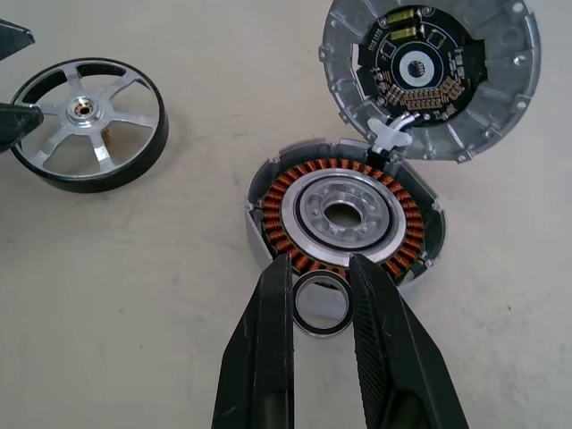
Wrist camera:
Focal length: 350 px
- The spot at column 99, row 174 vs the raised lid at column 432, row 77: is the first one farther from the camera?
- yep
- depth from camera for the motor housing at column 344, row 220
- 16.8 centimeters from the camera.
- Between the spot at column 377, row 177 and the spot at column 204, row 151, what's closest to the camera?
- The spot at column 377, row 177 is nearer.
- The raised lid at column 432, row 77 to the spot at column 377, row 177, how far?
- It comes to 5.3 centimeters.
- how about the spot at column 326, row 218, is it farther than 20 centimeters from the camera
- nope
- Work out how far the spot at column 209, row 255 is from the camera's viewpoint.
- Its depth is about 17.0 centimeters.
